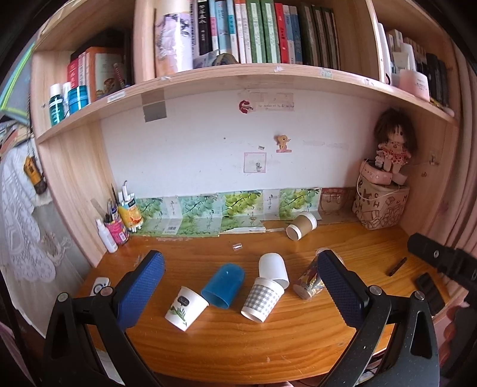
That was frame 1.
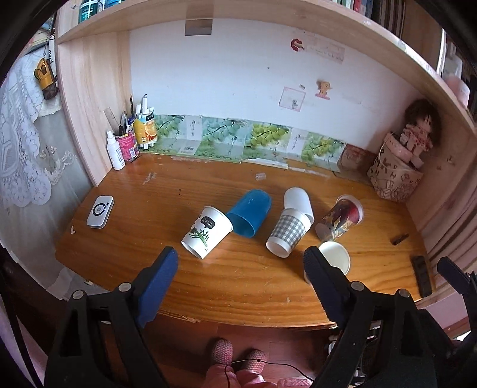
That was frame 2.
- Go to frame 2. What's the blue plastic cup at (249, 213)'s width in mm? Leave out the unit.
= 67
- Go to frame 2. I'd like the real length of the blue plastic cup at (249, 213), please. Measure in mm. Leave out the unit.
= 109
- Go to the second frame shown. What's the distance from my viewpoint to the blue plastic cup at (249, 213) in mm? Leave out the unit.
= 358
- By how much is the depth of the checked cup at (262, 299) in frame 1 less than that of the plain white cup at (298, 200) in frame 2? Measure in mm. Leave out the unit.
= 77
